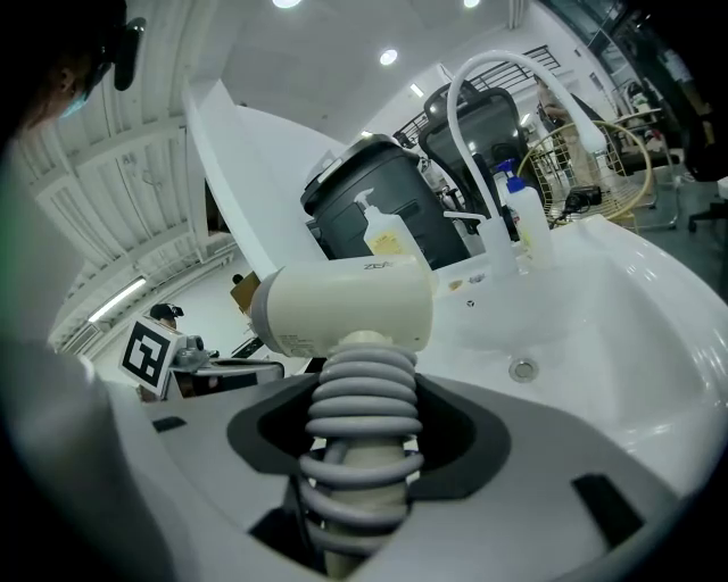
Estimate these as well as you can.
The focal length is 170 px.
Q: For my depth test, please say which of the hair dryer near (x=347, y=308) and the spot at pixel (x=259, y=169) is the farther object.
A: spot at pixel (x=259, y=169)
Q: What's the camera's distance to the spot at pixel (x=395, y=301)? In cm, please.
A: 10.4
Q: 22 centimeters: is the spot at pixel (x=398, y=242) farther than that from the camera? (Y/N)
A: Y.
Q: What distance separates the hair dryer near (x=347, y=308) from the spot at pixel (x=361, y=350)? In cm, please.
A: 2.7
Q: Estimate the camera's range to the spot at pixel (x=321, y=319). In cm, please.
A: 10.7
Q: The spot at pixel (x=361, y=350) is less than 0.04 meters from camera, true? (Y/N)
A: N.
